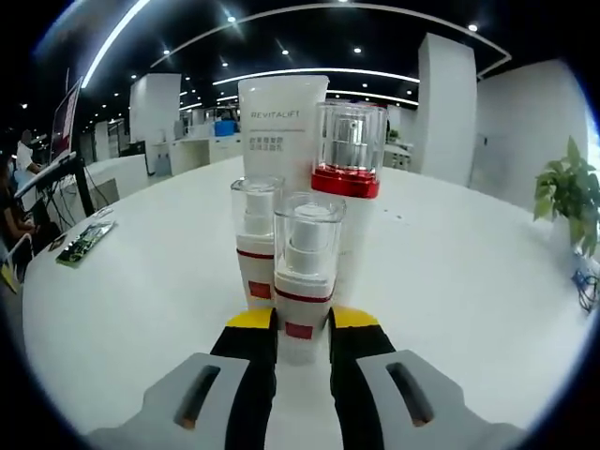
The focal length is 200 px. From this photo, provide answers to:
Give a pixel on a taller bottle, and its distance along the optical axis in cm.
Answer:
[349,187], 9.6 cm

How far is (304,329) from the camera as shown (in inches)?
3.75

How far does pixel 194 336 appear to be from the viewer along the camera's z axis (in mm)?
128

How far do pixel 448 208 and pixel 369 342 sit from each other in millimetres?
504

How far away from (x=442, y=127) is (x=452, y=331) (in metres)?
2.56

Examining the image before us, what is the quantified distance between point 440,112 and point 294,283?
8.678 feet

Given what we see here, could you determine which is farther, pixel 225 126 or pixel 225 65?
pixel 225 65

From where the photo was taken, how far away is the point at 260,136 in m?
0.11

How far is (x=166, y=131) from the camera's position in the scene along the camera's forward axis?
309.1 cm

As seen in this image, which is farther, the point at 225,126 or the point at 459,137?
the point at 225,126

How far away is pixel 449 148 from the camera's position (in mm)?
1836

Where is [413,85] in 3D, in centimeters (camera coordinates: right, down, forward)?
(299.0, -361.2, 372.2)

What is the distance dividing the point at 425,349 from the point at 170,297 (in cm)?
24.5

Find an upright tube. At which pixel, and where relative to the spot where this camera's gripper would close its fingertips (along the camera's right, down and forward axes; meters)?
(279, 127), offset (-0.024, -0.111, -0.020)

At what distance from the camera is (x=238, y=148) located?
2.49 metres

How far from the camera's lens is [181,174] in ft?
1.98

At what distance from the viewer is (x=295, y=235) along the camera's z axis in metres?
0.08

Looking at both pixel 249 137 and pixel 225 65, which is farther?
pixel 225 65

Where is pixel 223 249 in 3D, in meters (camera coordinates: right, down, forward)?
(-0.101, 0.037, 0.241)
